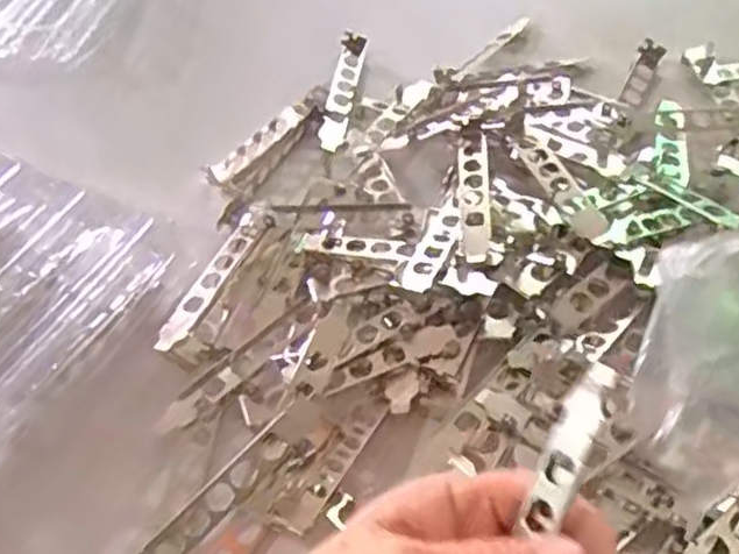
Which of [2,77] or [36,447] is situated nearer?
[36,447]

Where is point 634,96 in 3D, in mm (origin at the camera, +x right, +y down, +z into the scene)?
(199, -136, 571)

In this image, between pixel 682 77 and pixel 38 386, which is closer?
pixel 38 386

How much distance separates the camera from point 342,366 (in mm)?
419

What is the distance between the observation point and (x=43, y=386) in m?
0.41

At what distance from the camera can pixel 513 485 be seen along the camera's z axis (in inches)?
11.57

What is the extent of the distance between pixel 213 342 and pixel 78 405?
8.0cm

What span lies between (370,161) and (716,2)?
375mm

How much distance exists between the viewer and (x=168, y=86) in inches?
25.02

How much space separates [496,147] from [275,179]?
0.16 m

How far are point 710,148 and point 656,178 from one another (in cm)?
6.7

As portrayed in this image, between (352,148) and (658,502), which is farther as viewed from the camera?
(352,148)

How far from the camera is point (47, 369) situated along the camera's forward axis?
1.342 feet

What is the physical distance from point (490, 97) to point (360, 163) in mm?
106

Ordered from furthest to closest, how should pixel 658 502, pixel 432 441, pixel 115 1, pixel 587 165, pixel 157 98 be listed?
pixel 115 1 → pixel 157 98 → pixel 587 165 → pixel 432 441 → pixel 658 502

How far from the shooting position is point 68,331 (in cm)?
42.1

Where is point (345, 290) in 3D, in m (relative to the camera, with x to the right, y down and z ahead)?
(-0.014, 0.008, 0.442)

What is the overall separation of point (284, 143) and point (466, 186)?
0.15 metres

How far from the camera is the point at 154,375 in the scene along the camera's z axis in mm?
430

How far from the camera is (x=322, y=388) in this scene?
411 millimetres

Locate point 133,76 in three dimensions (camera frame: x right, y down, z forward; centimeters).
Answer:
(-19.2, -16.3, 63.3)

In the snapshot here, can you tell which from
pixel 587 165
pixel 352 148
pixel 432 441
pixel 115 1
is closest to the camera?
pixel 432 441

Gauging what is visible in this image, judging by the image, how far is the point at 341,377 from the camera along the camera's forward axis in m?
0.42
